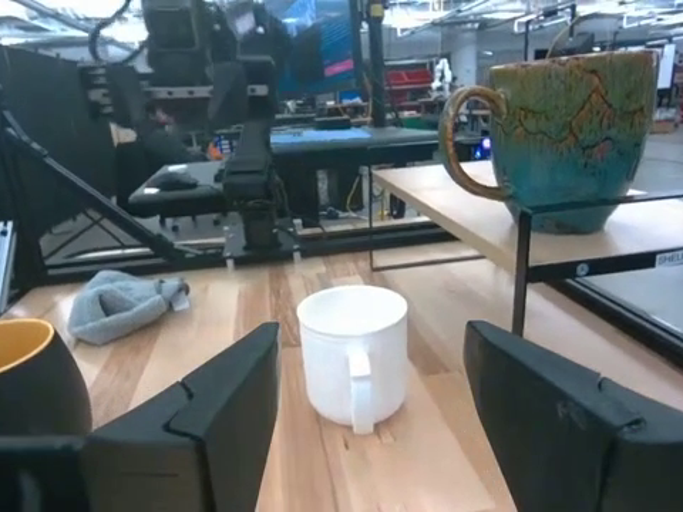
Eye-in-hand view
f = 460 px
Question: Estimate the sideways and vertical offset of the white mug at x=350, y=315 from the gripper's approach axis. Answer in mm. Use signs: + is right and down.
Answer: 8, 132

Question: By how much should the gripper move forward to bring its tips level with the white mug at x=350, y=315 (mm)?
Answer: 264

